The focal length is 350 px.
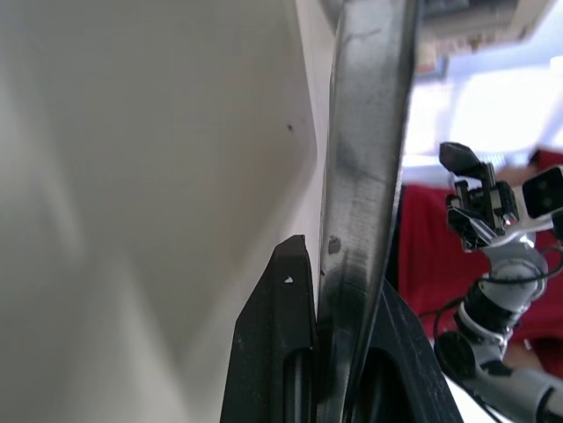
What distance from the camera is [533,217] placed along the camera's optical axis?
32.4 centimetres

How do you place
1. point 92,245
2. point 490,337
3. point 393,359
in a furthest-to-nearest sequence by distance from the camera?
1. point 490,337
2. point 92,245
3. point 393,359

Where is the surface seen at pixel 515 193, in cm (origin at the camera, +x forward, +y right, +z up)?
(32.6, 22.1, 1.8)

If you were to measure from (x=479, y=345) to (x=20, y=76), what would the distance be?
521 mm

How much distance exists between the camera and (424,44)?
14.52 inches

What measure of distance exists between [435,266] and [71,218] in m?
0.884

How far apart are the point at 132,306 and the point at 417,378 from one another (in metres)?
0.070

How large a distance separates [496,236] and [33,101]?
378 mm

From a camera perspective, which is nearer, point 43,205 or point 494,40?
point 43,205

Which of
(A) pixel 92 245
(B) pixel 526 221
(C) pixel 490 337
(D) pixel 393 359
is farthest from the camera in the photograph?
(C) pixel 490 337

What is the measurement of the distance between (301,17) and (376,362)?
269 millimetres

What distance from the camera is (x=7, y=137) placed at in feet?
0.220

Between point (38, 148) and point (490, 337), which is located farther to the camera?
point (490, 337)

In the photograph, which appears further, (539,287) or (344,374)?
(539,287)

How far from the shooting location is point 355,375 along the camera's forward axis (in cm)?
6.1

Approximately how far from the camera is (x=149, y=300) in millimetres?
94

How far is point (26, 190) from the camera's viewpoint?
0.232ft

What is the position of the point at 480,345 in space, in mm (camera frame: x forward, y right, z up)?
(441, 255, -171)

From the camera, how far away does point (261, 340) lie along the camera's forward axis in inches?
2.53

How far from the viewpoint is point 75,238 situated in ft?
0.266

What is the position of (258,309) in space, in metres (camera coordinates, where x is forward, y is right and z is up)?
(0.071, -0.005, -0.020)

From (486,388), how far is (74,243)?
49.3cm

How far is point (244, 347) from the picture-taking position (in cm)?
6.4
